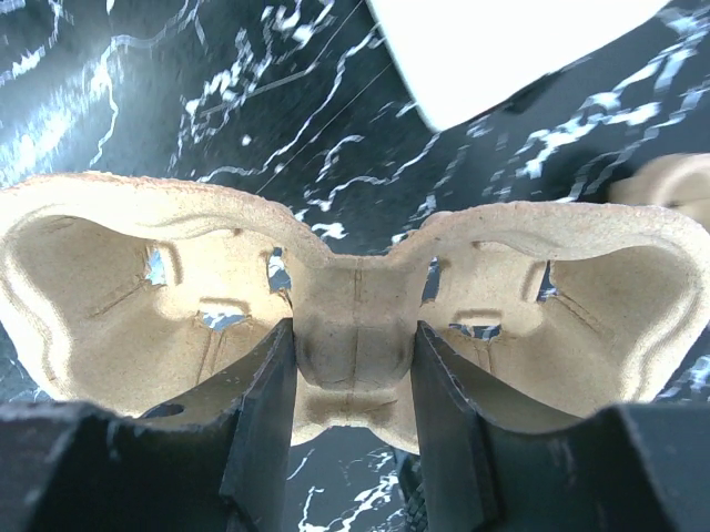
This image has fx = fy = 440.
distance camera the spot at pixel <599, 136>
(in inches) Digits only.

12.8

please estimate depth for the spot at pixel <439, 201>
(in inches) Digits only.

12.4

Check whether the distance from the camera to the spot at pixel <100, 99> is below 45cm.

yes

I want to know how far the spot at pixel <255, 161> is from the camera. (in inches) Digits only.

11.2

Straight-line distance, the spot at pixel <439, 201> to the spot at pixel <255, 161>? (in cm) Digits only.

13.2

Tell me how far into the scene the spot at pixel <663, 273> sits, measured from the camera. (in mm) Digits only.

127

